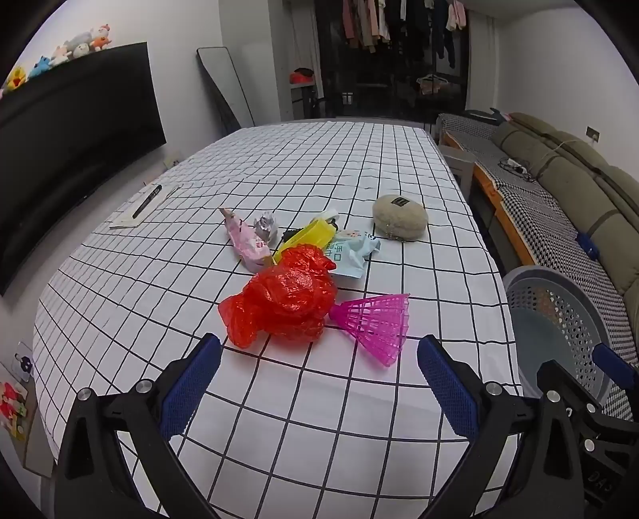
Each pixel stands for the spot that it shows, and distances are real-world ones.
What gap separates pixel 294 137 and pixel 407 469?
2.735ft

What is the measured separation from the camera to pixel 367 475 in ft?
0.408

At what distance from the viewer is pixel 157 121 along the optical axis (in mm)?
1151

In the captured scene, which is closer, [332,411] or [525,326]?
[332,411]

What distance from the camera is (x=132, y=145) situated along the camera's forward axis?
1.027 m

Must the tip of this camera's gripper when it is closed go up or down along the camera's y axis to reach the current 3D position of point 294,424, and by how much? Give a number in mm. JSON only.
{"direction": "down", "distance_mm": 85}

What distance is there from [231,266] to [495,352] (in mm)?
311

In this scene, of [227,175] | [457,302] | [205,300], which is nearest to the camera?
[457,302]

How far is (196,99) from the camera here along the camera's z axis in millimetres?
1523

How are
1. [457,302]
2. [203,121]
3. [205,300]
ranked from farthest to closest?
[203,121]
[205,300]
[457,302]

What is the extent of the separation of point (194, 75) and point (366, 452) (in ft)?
7.994

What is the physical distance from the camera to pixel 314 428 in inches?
6.11

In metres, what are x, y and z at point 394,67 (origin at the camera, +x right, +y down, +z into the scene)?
(1.047, -2.803, 2.470)

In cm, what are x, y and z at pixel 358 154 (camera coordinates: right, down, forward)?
(9.7, -27.9, 55.8)

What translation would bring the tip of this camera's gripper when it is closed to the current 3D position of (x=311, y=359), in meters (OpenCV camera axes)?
(-0.007, 0.044, 0.068)

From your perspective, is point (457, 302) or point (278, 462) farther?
point (457, 302)

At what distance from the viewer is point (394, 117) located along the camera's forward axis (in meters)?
3.096

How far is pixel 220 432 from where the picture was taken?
151 mm

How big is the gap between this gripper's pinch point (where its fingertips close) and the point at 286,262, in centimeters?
8.2

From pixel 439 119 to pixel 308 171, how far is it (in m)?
2.730

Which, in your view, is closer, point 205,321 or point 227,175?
point 205,321

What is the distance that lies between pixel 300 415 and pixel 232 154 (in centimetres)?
72.1

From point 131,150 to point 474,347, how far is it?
1734mm

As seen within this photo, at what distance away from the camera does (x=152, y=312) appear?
0.243 meters

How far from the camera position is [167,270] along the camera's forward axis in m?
0.294

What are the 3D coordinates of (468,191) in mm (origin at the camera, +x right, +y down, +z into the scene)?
(990, -503, 1363)

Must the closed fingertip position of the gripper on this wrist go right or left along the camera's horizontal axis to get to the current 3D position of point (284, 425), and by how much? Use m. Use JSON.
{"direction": "left", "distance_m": 0.027}
